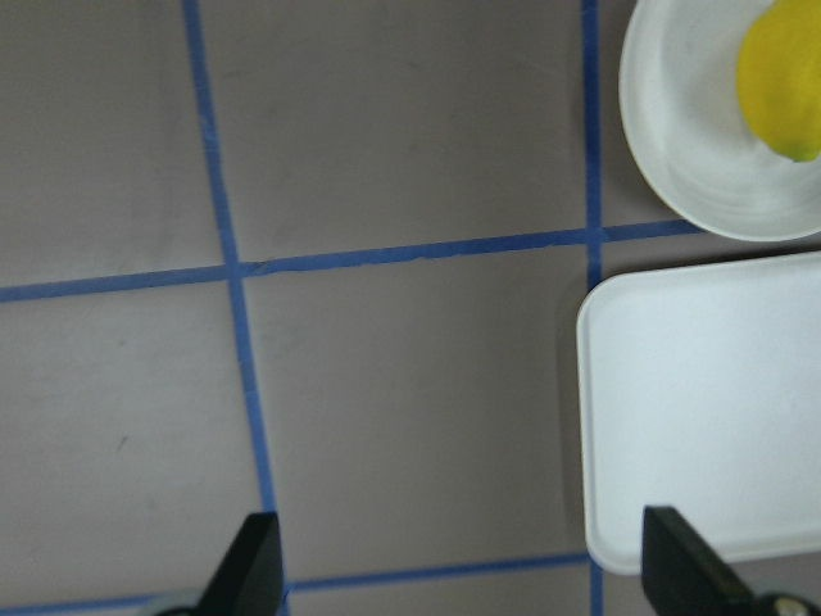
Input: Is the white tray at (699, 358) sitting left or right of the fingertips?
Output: right
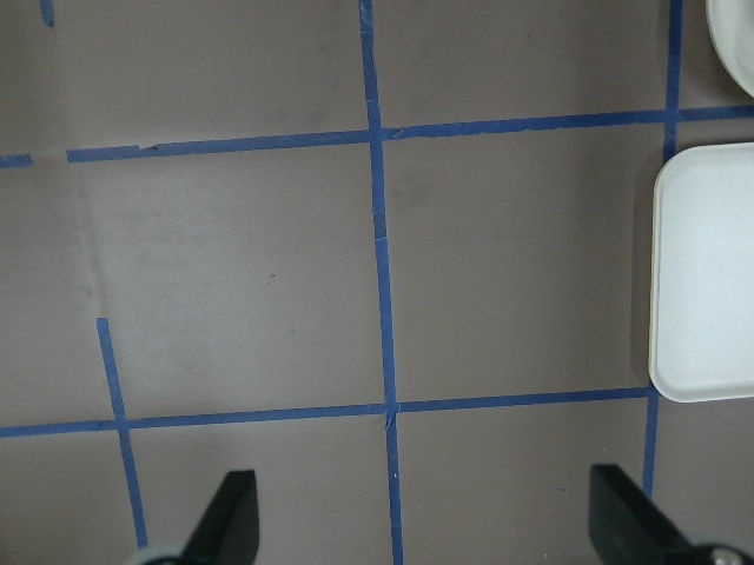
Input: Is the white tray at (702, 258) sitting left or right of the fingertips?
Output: right
